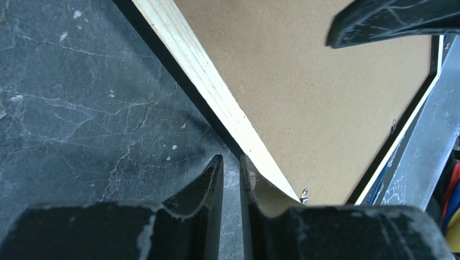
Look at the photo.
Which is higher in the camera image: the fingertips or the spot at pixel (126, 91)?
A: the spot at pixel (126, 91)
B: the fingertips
A
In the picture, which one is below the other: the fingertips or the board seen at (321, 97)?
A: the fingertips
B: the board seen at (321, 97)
A
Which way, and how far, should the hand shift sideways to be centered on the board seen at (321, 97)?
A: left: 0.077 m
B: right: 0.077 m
B
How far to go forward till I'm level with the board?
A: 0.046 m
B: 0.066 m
B
